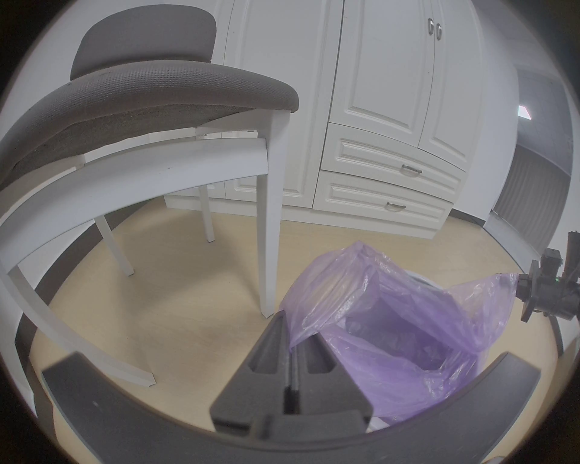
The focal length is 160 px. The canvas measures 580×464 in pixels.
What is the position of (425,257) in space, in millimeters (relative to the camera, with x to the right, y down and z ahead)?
(671, 122, 618)

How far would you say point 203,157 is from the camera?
112 millimetres

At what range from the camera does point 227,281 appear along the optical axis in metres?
0.44

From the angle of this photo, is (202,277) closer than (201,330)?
No

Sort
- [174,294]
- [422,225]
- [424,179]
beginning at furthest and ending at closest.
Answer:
[422,225] → [424,179] → [174,294]

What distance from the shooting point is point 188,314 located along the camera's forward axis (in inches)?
13.19

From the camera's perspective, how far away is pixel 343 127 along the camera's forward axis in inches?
19.18

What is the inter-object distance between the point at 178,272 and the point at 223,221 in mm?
326

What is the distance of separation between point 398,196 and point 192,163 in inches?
31.08

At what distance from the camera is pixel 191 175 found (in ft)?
0.36

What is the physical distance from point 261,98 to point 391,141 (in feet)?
2.07

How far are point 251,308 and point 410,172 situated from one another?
796 mm

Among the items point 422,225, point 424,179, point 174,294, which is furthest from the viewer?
point 422,225

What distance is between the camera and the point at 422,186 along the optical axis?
574mm

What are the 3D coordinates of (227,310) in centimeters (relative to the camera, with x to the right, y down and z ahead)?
(-16.1, 20.1, 36.6)

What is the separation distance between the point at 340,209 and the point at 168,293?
728 millimetres

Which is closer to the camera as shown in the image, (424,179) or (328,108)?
(328,108)

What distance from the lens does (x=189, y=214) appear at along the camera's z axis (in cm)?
70.7

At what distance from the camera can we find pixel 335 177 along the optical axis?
23.91 inches

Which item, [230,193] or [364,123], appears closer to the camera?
[364,123]

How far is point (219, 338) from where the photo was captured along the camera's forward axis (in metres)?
0.30

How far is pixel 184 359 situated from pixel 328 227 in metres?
0.72

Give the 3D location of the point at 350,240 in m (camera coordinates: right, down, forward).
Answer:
(0.276, 0.033, 0.681)
